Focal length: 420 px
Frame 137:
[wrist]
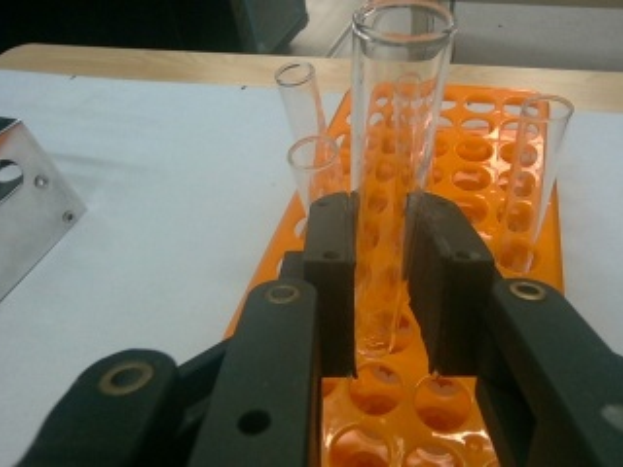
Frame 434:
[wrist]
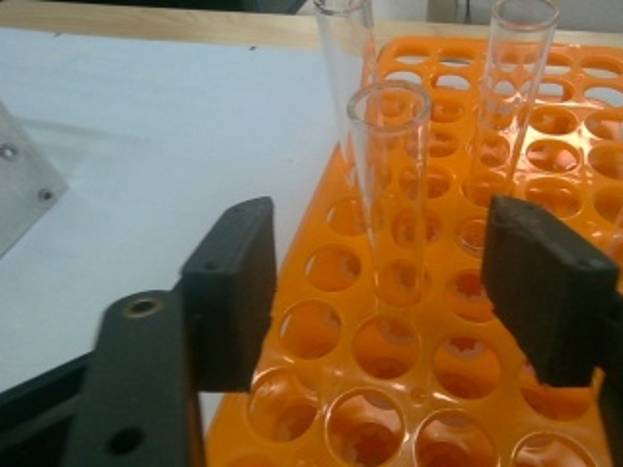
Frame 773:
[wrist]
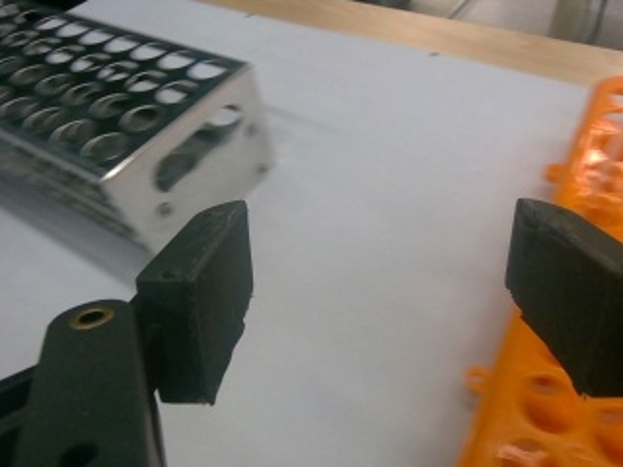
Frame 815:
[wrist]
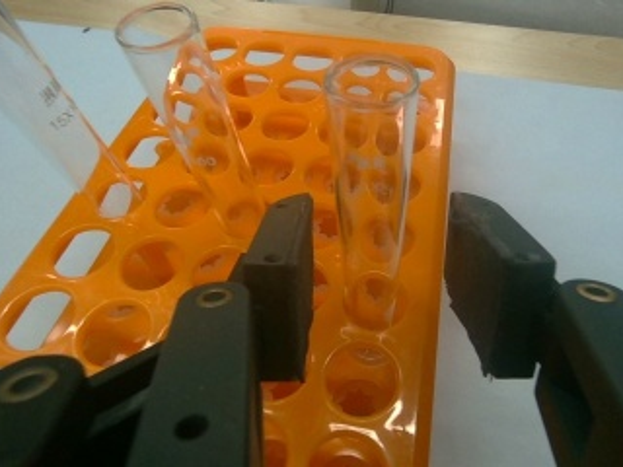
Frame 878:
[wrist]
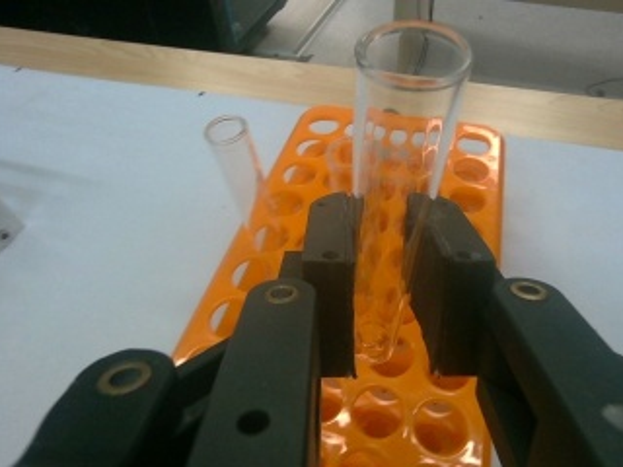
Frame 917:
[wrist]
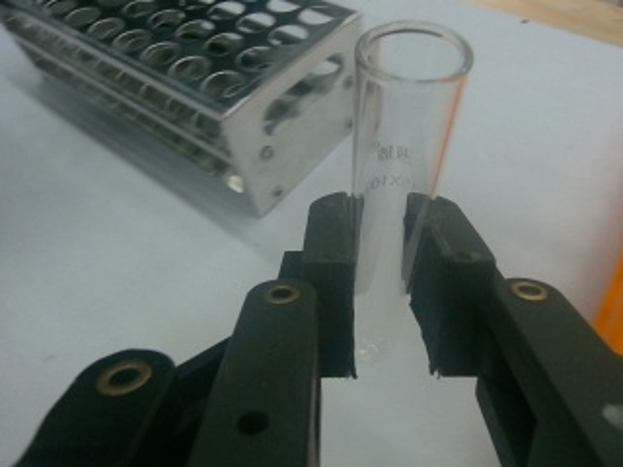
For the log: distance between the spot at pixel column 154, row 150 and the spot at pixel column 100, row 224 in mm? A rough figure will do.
Approx. 62 millimetres

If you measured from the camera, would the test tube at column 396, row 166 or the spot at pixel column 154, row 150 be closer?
The test tube at column 396, row 166

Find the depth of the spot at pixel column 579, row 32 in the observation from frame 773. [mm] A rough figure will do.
Approx. 1287 millimetres

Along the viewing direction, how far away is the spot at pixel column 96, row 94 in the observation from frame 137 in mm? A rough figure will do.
Approx. 427 millimetres

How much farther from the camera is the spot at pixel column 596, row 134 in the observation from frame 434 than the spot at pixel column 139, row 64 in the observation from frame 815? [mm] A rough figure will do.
79 millimetres

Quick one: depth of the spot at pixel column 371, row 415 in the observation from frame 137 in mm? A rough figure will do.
Approx. 138 millimetres

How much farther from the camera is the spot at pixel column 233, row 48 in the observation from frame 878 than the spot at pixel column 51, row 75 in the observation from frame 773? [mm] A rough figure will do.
1388 millimetres

